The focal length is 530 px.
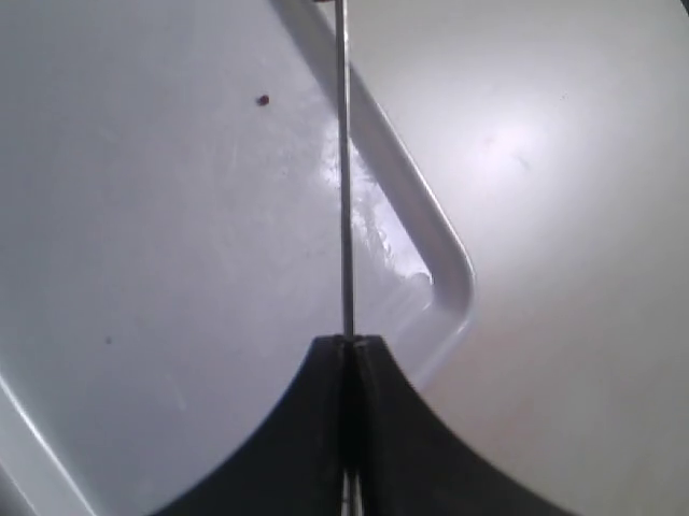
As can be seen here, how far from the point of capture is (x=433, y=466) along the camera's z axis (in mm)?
69

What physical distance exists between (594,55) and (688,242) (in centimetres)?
16.9

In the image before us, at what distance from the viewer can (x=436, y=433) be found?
78 millimetres

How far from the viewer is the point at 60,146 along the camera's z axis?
6.29 inches

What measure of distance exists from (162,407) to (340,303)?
76 millimetres

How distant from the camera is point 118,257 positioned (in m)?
0.161

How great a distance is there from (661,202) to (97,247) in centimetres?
41.9

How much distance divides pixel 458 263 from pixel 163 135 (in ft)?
0.451

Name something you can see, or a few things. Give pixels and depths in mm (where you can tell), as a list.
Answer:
- tray [452, 270]: 242 mm
- skewer [345, 194]

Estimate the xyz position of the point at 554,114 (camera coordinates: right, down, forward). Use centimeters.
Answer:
(14.4, -8.1, 36.3)

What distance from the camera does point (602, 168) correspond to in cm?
37.9

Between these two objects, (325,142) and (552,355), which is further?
(552,355)

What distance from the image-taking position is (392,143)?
0.241 meters

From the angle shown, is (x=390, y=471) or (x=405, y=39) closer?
(x=390, y=471)

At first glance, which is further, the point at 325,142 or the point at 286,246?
the point at 325,142

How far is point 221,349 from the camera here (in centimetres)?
17.2

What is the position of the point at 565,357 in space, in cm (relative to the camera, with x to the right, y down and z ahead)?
(11.8, 6.6, 28.3)

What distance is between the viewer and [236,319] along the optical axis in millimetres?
178
